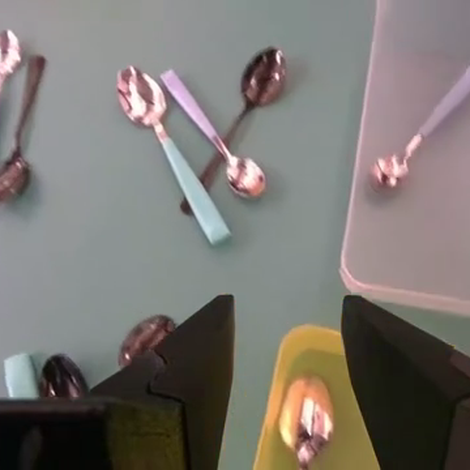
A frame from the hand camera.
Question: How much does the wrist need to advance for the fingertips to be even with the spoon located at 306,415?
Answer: 139 mm

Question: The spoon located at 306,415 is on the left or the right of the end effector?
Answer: Right

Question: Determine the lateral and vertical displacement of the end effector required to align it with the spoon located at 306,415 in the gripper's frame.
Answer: Right by 28 mm; down by 162 mm

